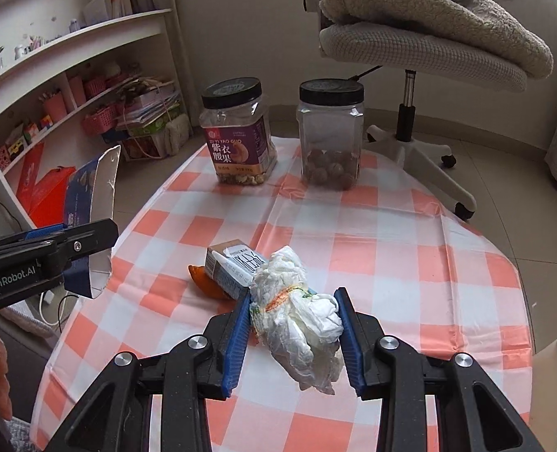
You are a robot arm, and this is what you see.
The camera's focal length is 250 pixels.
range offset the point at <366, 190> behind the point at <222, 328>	0.301m
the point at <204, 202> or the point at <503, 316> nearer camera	the point at <503, 316>
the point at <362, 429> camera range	0.165m
